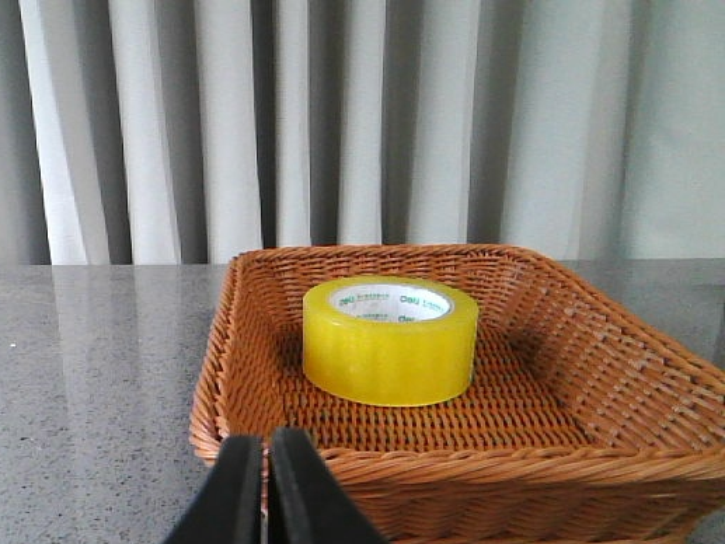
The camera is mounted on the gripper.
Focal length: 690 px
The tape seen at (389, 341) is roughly 11 cm across.
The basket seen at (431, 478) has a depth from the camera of 26 cm.
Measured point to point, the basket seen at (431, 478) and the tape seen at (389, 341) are 15 cm apart.
